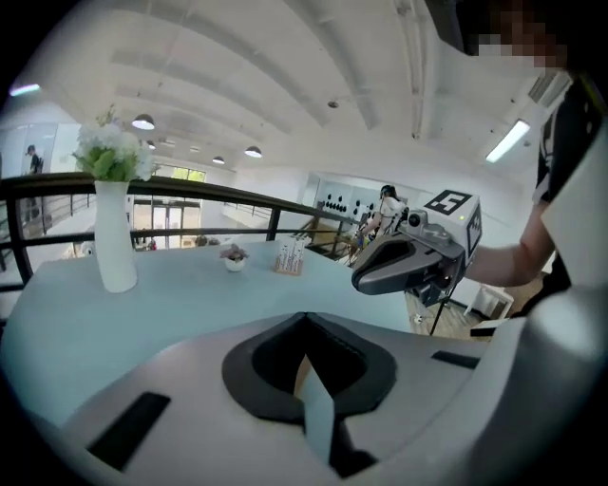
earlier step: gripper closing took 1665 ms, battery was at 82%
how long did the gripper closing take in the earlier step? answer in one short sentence the gripper closing took 1665 ms.
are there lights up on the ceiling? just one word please yes
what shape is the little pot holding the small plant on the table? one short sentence it's a small rounded pot, a bit like a bowl.
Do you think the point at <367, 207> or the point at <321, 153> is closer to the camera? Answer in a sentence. Of the point at <321, 153> and the point at <367, 207>, the one nearer the lens is the point at <321, 153>.
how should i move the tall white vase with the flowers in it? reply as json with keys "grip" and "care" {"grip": "hold it gently around the body of the vase", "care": "keep it upright and move slowly so it doesn't tip over"}
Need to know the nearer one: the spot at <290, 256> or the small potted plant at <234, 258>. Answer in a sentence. Of the spot at <290, 256> and the small potted plant at <234, 258>, the camera is closer to the small potted plant.
